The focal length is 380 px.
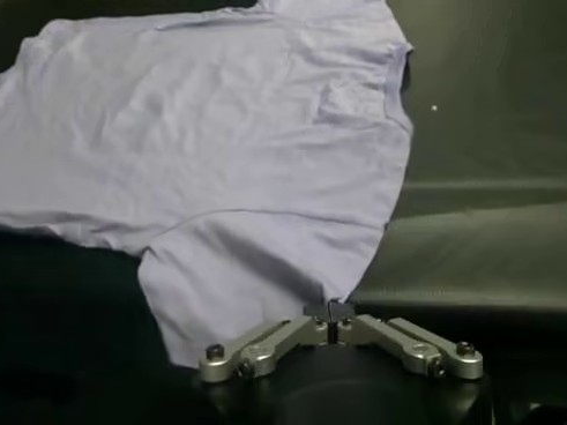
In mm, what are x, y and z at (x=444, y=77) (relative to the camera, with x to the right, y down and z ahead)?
(175, -146, 404)

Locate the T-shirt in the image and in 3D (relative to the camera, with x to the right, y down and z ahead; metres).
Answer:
[204,139], at (-0.078, -0.073, 0.389)

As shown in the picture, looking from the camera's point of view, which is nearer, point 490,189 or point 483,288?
point 483,288

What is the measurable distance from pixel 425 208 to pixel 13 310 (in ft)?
1.135

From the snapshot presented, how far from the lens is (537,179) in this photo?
301 mm

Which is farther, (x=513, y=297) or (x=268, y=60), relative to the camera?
(x=268, y=60)

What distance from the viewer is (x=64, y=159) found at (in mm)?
407

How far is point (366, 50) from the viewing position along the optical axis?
42.7 cm

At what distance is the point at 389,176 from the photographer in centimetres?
32.6

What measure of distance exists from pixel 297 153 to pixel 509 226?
0.631 ft

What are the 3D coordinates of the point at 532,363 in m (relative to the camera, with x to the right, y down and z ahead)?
(0.159, 0.096, 0.228)

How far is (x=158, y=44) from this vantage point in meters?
0.521

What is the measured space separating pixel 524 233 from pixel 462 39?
0.281 meters

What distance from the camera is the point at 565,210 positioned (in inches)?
11.00

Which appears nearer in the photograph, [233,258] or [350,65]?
[233,258]

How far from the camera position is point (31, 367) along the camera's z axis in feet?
0.951

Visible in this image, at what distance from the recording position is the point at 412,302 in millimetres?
259
